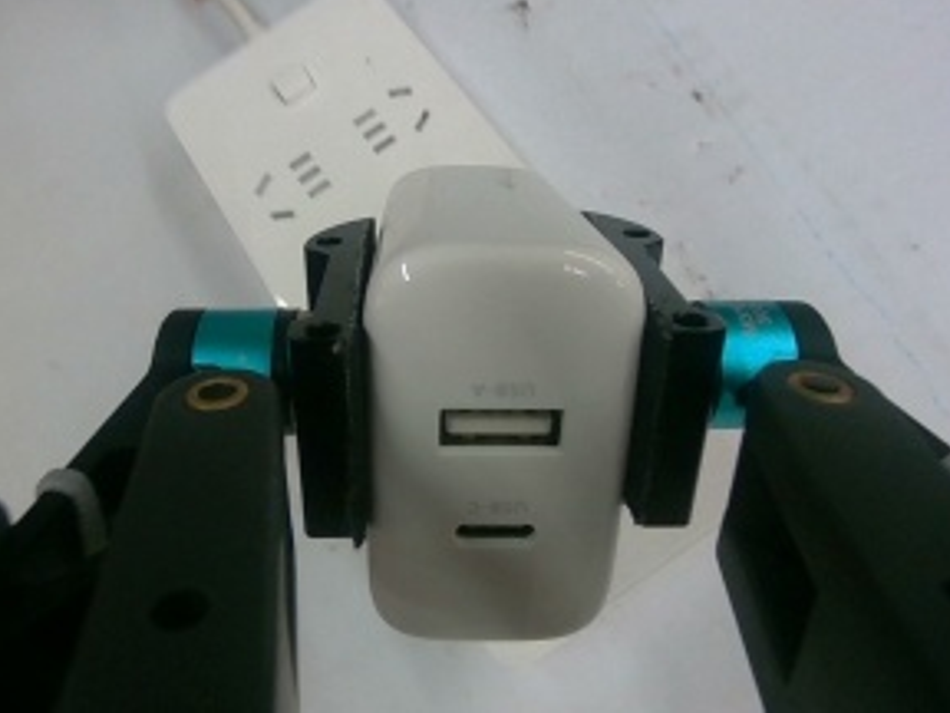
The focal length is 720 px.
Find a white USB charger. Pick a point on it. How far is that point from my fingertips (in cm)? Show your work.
Where the fingertips would meet: pixel (474, 358), depth ≈ 11.2 cm
White USB charger: pixel (496, 401), depth ≈ 8.7 cm
Ahead = object depth − fingertip depth = 8.7 − 11.2 = -2.5 cm
Right of the fingertips ≈ 0.1 cm
Down from the fingertips ≈ 0.4 cm
Total distance = √(ahead² + right² + down²) = √((-2.5)² + 0.1² + 0.4²) = 2.5 cm
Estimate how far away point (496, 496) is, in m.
0.09
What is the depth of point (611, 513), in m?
0.09
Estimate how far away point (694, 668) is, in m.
0.19
